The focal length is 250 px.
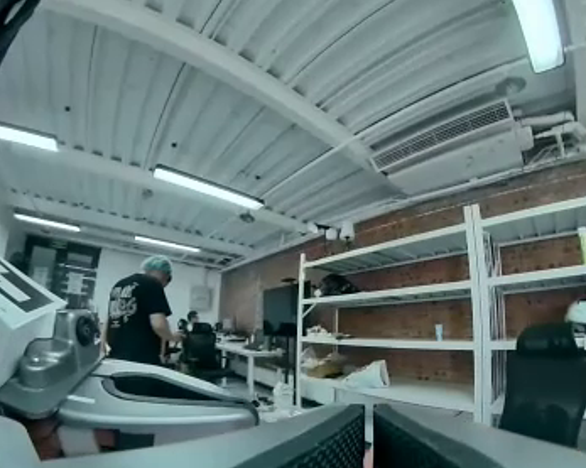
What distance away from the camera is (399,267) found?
8.835ft

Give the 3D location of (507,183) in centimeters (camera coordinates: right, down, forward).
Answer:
(202.7, -59.6, 192.3)

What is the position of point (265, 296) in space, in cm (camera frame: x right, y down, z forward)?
(-45.3, 98.3, 406.2)

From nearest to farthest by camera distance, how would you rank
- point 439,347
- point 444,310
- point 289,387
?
1. point 439,347
2. point 444,310
3. point 289,387

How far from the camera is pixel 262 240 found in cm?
575.0

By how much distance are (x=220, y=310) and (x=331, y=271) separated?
13.324ft

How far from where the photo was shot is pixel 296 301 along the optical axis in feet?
11.071

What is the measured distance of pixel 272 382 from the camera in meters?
4.000

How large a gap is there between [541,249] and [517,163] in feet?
2.758

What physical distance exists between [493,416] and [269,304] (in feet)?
10.948

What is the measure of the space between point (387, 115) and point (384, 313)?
209.2 cm

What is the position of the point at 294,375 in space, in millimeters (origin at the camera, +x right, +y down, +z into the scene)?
(-56, 2009, 3325)

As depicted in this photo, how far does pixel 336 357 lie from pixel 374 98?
8.482ft

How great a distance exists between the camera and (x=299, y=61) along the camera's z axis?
1.790m

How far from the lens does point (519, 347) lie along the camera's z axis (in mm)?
893

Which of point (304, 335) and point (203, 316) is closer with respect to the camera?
point (304, 335)

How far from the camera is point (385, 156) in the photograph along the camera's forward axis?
7.518 ft

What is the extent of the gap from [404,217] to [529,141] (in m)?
1.616

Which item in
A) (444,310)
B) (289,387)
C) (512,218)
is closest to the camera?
(512,218)

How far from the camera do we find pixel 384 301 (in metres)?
2.478

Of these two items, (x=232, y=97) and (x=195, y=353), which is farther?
(x=195, y=353)

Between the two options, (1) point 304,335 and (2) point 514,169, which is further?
(1) point 304,335

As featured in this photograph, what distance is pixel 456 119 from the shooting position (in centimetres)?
168.6
